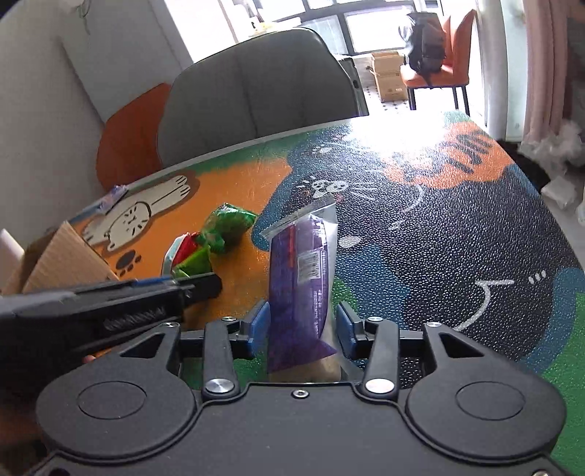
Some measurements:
What's the camera depth reading for the spot at pixel 143,196?
Answer: approx. 42 cm
Which one is closer up, the spot at pixel 119,112 or the spot at pixel 299,134?
Answer: the spot at pixel 299,134
From the camera, how far is the spot at pixel 285,50?
Answer: approx. 47 cm
For this image, determine the depth of the spot at pixel 113,239.
Answer: approx. 35 cm
How far into the scene is the spot at pixel 493,73, counting from the camera?
Answer: approx. 106 cm
From this vantage point, how far off is the spot at pixel 433,36?
Answer: approx. 111 cm
distance the spot at pixel 433,36 and the spot at pixel 285,50
Answer: approx. 130 cm
What distance separates the spot at pixel 299,134 from the spot at pixel 493,73?
Answer: approx. 154 cm
